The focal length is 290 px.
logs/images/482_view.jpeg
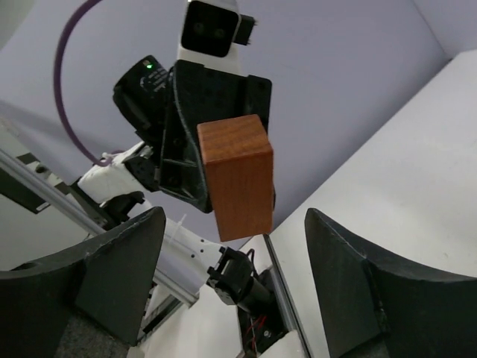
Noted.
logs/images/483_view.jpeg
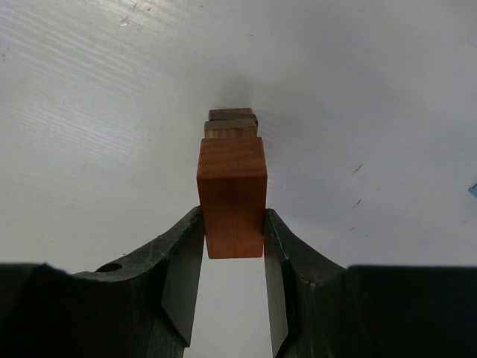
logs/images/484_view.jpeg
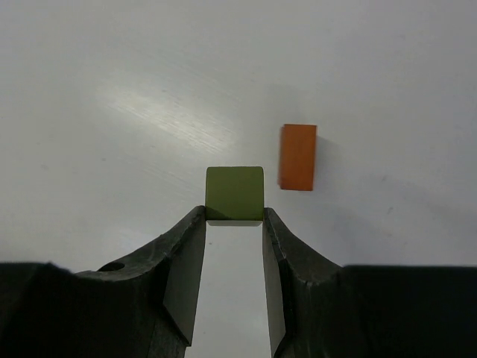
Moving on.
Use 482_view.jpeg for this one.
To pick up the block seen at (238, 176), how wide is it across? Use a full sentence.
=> To fit around the block seen at (238, 176), the fingers should spread 3.0 centimeters.
